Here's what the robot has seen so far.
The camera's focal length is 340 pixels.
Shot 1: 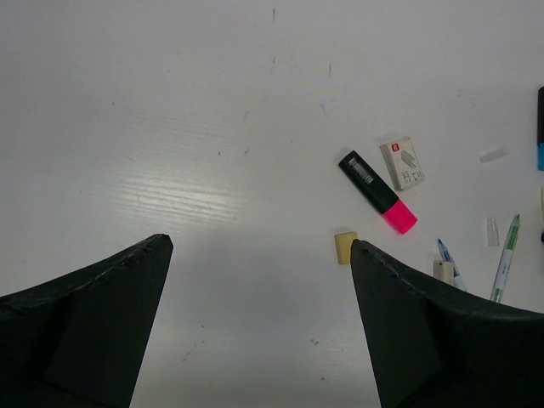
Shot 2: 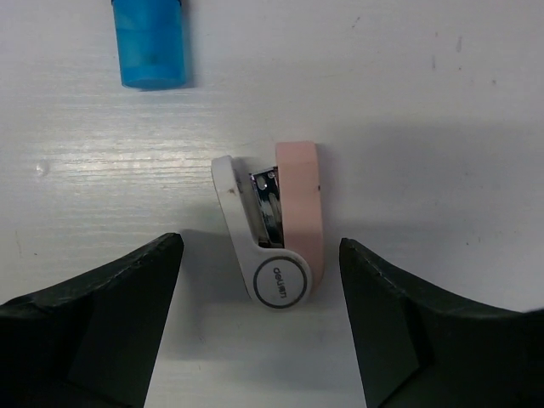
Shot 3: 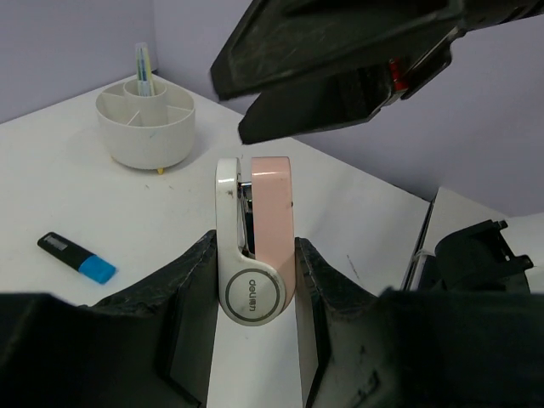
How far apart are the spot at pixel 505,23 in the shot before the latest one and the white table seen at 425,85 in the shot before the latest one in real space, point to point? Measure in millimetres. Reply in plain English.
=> roughly 43 millimetres
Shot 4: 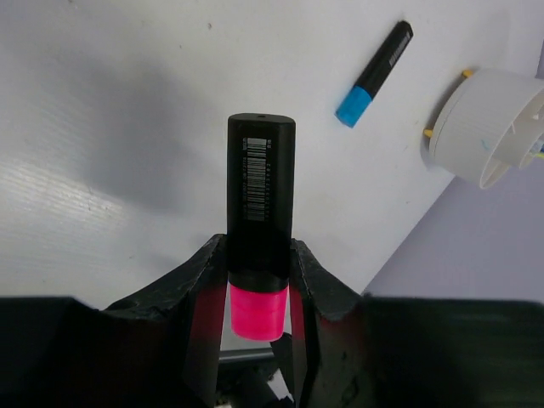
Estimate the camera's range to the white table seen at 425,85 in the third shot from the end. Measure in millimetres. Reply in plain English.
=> 147 millimetres from the camera.
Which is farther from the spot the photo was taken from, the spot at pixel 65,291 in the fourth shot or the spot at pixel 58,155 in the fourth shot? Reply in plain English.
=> Probably the spot at pixel 65,291 in the fourth shot.
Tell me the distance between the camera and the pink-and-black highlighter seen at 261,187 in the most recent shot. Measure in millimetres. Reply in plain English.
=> The pink-and-black highlighter seen at 261,187 in the most recent shot sits about 123 millimetres away.
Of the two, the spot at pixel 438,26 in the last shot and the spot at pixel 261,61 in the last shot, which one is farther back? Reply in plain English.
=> I think the spot at pixel 438,26 in the last shot.
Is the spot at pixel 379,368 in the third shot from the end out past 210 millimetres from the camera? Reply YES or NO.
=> NO.
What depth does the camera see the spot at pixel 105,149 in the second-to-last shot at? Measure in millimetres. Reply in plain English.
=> Depth: 565 millimetres.
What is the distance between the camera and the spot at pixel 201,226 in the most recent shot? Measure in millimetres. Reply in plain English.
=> The spot at pixel 201,226 in the most recent shot sits about 293 millimetres away.
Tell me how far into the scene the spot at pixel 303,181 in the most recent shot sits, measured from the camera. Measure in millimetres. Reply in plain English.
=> Estimated at 352 millimetres.
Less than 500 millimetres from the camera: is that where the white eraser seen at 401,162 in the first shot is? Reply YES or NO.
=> YES.
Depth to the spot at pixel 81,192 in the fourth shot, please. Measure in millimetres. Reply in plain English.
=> Roughly 208 millimetres from the viewpoint.
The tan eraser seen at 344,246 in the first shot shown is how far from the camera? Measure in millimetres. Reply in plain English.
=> Roughly 350 millimetres.
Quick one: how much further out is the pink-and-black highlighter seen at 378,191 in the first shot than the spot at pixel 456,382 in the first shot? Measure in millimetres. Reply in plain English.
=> 290 millimetres, approximately.
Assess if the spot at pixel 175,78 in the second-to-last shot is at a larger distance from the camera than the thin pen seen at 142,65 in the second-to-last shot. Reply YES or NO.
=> YES.
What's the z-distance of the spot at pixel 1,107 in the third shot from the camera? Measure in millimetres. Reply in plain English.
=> About 567 millimetres.
